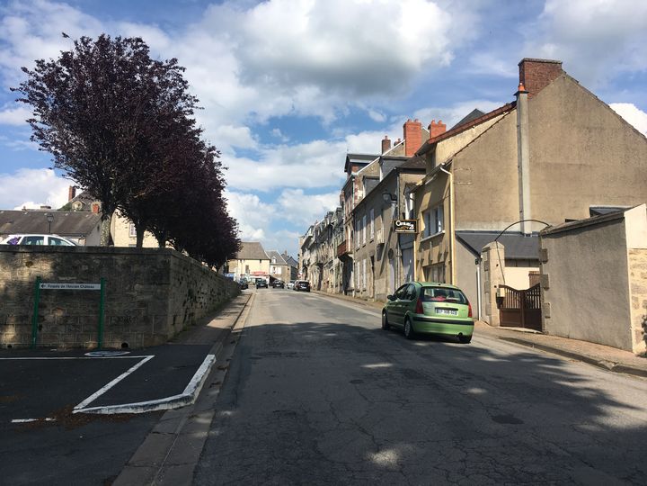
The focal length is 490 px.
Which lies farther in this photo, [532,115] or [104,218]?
[532,115]

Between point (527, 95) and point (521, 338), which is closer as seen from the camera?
point (521, 338)

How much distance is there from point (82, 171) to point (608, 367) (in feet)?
46.7

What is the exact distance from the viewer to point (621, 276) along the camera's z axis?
11500mm

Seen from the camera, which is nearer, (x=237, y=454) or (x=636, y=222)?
(x=237, y=454)

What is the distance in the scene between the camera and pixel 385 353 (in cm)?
1045

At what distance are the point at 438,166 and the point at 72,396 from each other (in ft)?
60.9

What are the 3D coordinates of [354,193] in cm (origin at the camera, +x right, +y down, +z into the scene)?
(285, -450, 4469)

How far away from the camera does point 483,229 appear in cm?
2103

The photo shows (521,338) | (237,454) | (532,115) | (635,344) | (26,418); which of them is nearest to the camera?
(237,454)

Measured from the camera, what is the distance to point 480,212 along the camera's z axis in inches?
827

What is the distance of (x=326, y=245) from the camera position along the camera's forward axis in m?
64.2

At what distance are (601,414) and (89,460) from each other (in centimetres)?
574

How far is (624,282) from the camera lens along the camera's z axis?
11.4 metres

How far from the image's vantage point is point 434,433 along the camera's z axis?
16.7 ft

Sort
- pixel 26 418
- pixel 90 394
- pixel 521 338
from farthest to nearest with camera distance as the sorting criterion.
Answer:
pixel 521 338 → pixel 90 394 → pixel 26 418

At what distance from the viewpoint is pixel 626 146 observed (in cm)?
2161

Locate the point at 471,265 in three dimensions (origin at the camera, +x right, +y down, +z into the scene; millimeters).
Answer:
(6138, 952, 20188)

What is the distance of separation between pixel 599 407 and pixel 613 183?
18.4 metres

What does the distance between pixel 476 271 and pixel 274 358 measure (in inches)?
490

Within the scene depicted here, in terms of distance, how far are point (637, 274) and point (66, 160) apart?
1527 cm

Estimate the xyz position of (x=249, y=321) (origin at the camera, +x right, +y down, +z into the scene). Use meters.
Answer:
(-2.79, 2.96, 18.28)

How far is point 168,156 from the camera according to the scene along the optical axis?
47.2ft
